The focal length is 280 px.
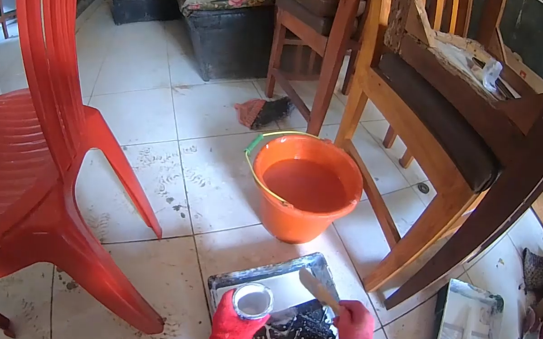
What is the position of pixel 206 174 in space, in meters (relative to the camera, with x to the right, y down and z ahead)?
(-0.206, 0.016, 0.872)

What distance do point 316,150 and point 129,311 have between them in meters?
0.570

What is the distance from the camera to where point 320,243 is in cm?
75.9

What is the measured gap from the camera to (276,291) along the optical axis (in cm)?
64.2

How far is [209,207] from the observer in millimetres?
787

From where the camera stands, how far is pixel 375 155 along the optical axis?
1080 mm

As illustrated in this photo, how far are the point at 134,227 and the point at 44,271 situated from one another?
0.291 m

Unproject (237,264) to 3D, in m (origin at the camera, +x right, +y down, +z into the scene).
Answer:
(-0.080, 0.237, 0.669)

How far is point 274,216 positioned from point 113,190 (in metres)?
0.491

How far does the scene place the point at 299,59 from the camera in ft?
4.263

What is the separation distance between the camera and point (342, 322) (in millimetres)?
434

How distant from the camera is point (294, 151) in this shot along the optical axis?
0.720 metres

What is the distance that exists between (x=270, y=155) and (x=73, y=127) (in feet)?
1.599

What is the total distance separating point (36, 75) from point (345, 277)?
2.489 ft

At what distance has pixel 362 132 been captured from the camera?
115.6 centimetres

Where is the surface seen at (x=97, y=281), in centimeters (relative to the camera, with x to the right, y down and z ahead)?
(-23.2, 16.4, 31.1)

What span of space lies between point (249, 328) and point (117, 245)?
17.63 inches

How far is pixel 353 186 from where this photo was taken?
68.4 cm
